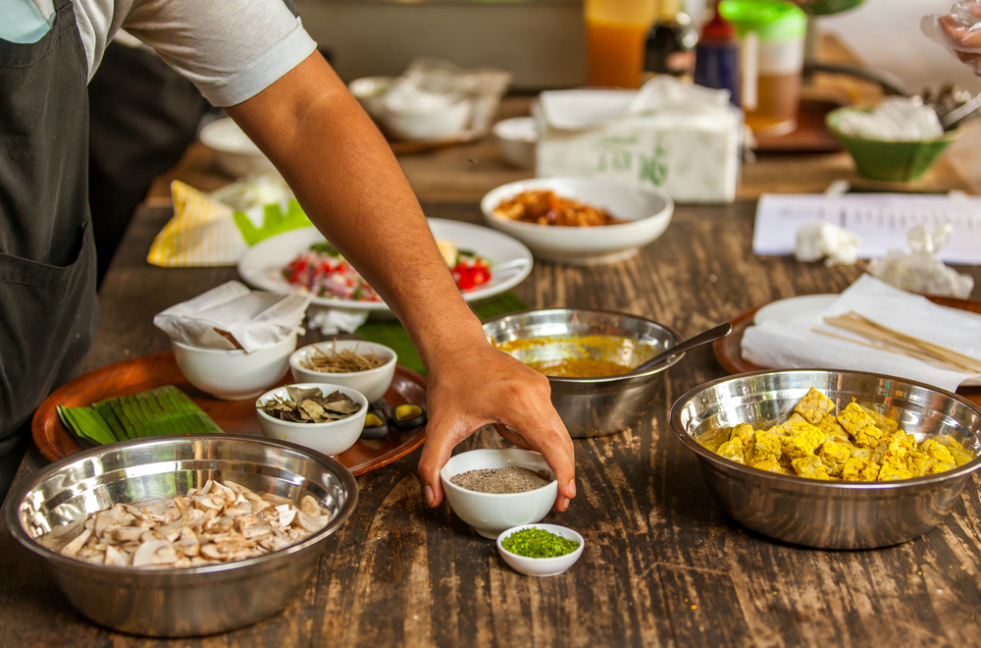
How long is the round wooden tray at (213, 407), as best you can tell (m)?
~0.310 m
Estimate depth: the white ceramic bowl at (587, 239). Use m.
~1.363 m
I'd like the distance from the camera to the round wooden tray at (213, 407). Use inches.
~43.4 in
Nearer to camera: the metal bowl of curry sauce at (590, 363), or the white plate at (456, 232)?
the metal bowl of curry sauce
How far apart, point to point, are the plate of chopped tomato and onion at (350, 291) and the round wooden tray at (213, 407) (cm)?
~21.4 cm
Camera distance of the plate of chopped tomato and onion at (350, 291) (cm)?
~126.8 cm
